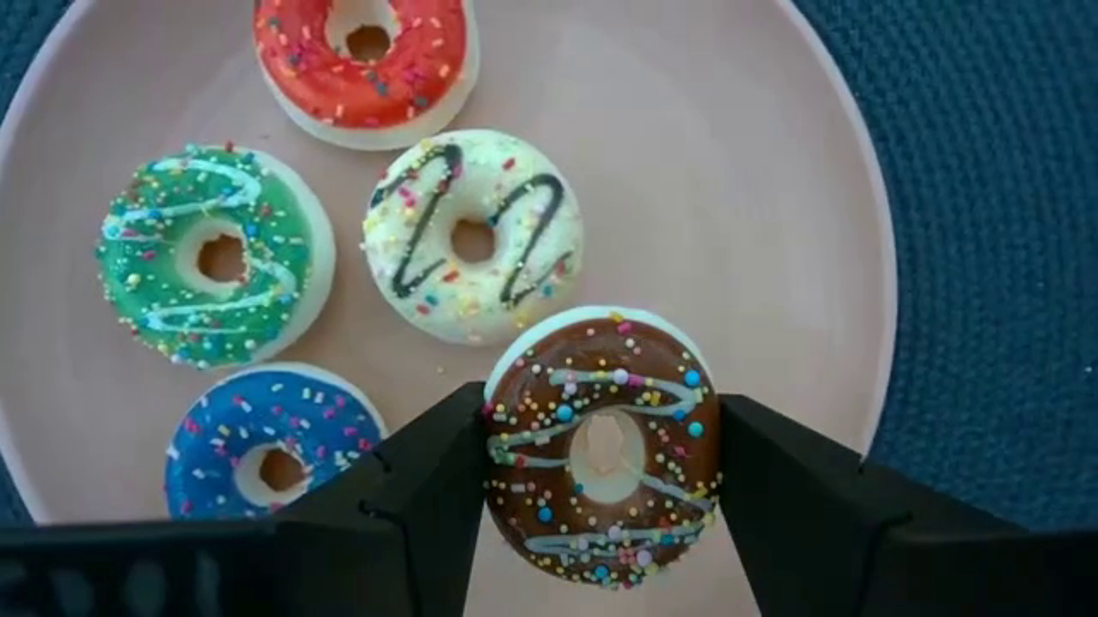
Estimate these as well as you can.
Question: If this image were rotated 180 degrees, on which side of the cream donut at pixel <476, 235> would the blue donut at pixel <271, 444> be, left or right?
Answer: right

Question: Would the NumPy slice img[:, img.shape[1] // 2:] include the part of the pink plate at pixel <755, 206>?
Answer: yes

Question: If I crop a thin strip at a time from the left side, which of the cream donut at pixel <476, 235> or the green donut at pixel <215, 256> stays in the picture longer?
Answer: the cream donut

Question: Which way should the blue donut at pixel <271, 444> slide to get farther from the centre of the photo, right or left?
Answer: left

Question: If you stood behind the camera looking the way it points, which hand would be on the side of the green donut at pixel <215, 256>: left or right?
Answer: left

